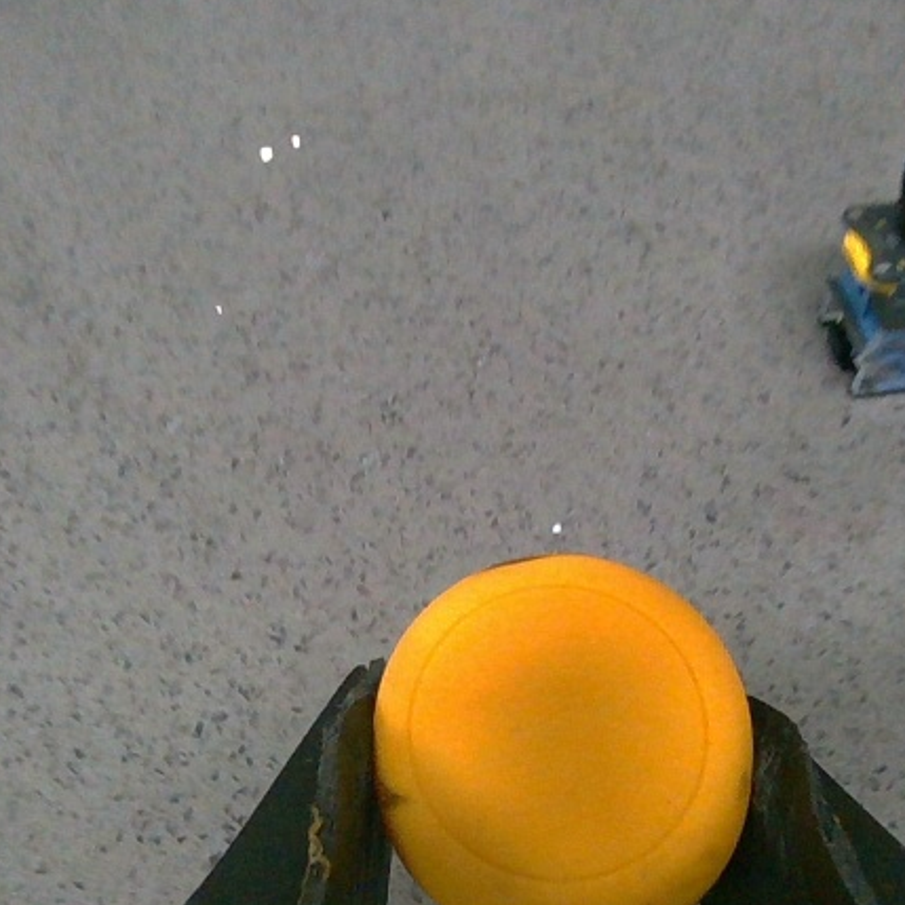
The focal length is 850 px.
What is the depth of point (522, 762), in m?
0.080
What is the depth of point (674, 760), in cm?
7.8
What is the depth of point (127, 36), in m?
0.357
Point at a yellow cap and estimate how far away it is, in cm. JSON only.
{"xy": [566, 724], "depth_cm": 8.1}
